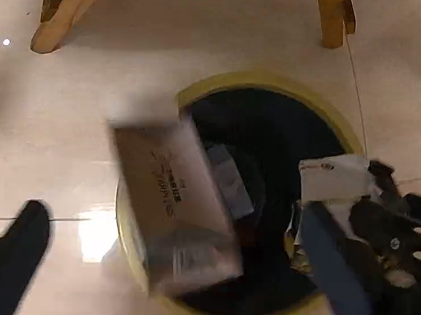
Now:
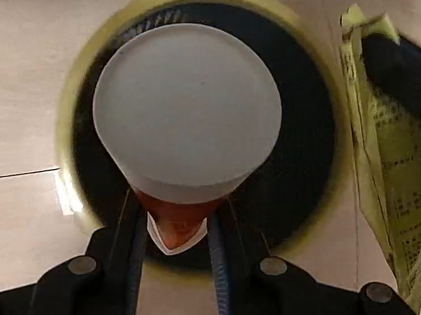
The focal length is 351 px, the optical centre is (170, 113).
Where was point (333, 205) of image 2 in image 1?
hidden
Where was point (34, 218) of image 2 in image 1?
[72, 261]
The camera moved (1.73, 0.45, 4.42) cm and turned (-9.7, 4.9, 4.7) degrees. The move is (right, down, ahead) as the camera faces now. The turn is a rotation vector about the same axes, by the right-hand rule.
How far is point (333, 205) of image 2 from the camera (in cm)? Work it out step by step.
Same point in image 1: hidden, so can't triangulate
Estimated depth ≈ 25.6 cm
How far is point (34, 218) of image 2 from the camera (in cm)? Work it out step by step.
Same point in image 1: (72, 261)
Lens distortion: too large to triangulate
Estimated depth ≈ 45.6 cm
